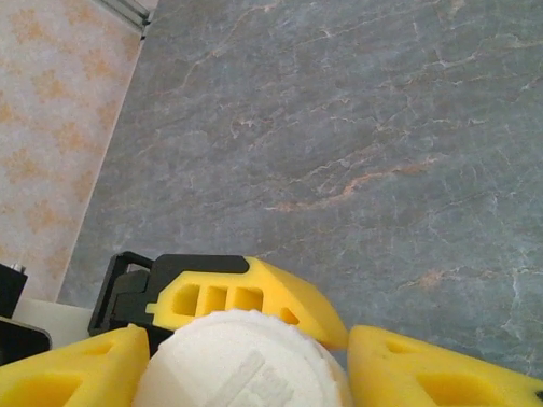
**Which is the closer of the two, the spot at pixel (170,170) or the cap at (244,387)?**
Comparing how far the spot at pixel (170,170) and the cap at (244,387) are from the camera, the nearer is the cap at (244,387).

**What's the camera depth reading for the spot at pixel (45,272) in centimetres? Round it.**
In camera coordinates, the spot at pixel (45,272) has a depth of 72 centimetres.

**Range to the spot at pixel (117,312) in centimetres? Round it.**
The depth of the spot at pixel (117,312) is 15 centimetres.

